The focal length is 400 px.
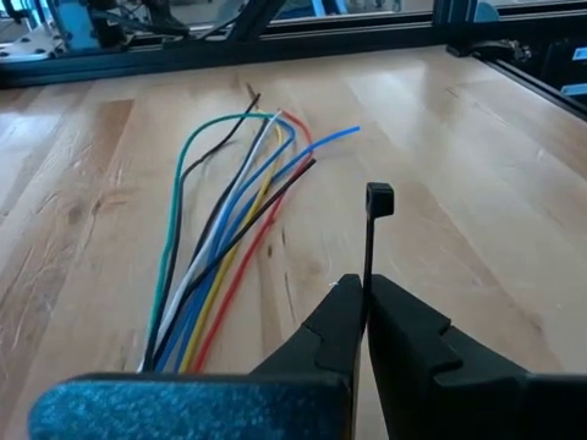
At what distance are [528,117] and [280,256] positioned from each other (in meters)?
0.216

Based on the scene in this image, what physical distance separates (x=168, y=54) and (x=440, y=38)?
281mm

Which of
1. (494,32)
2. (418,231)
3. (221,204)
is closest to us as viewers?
(418,231)

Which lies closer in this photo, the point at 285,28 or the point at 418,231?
the point at 418,231

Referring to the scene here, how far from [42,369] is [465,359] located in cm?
14.4

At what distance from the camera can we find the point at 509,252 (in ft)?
0.553

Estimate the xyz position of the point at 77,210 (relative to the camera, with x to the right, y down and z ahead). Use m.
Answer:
(-0.114, -0.005, 0.219)

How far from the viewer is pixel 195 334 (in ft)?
0.489

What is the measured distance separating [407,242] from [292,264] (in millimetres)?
54

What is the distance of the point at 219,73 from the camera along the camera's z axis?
0.385m

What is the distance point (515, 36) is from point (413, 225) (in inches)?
14.28

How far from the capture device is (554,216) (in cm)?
18.5

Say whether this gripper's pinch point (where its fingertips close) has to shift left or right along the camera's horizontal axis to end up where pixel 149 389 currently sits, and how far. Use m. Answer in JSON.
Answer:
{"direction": "left", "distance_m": 0.031}

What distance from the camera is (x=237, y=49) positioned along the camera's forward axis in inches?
15.55

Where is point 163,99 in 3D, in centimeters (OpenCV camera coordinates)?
(-10.9, -10.1, 34.1)

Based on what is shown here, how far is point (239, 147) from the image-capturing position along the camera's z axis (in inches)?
10.40

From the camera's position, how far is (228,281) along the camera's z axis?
0.169 metres

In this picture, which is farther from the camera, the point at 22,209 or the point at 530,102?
the point at 530,102

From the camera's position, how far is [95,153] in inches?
10.66

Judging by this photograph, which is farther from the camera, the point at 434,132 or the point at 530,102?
the point at 530,102

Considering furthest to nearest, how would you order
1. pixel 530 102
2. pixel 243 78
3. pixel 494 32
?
pixel 494 32
pixel 243 78
pixel 530 102

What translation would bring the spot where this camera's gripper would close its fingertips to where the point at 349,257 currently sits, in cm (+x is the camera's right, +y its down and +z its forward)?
(0.6, -0.3, 6.7)

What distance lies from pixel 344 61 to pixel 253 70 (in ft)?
0.295

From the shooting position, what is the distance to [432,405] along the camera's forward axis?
0.055 metres

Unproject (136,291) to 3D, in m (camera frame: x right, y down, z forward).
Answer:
(-0.065, 0.030, 0.169)

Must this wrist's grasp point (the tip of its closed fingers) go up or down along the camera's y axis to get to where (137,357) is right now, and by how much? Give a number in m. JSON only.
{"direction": "down", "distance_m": 0.029}

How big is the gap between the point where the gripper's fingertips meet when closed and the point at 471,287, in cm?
7.1
